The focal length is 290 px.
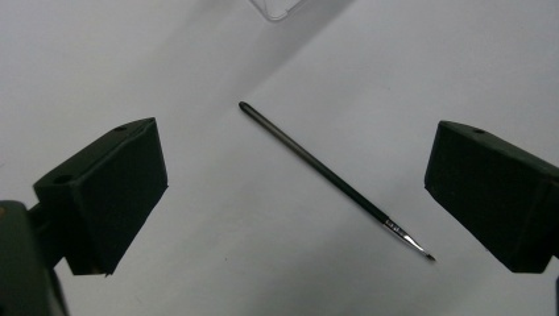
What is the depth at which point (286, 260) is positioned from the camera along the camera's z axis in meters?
0.175

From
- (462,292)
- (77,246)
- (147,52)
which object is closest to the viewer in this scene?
(77,246)

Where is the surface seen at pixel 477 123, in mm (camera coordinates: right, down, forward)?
(122, -22, 176)

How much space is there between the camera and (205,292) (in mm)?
176

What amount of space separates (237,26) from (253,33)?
0.039 feet

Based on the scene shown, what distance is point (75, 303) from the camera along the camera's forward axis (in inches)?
7.08

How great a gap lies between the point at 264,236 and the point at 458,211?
11.7 cm

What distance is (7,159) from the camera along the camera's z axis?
19.2cm

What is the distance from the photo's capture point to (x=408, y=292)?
6.63 inches

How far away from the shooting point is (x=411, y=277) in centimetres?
16.9

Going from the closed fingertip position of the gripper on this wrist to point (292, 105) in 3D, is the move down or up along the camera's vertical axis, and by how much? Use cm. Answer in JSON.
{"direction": "up", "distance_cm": 2.9}

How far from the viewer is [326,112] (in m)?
0.182

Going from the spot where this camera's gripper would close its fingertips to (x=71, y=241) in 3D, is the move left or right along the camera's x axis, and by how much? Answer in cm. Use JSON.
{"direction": "left", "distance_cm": 4.9}

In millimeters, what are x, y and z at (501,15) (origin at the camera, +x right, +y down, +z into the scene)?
(141, -91, 180)

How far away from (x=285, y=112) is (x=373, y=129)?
2.23 inches

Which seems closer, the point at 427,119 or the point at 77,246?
the point at 77,246

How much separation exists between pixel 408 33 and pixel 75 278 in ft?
0.870

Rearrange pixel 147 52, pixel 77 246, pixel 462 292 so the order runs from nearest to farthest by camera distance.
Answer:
pixel 77 246
pixel 462 292
pixel 147 52

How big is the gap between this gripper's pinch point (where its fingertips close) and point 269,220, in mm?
83

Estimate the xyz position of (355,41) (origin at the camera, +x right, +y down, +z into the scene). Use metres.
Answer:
(0.049, -0.076, 0.185)

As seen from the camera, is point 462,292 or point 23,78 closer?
point 462,292

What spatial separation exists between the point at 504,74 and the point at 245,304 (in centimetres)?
21.5

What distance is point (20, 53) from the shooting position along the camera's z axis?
0.653 feet

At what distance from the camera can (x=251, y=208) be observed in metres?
0.179

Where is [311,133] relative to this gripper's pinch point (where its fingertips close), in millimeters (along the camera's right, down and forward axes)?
(16, -11, 74)

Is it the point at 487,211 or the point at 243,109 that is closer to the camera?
the point at 487,211

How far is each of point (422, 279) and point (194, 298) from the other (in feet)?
0.454
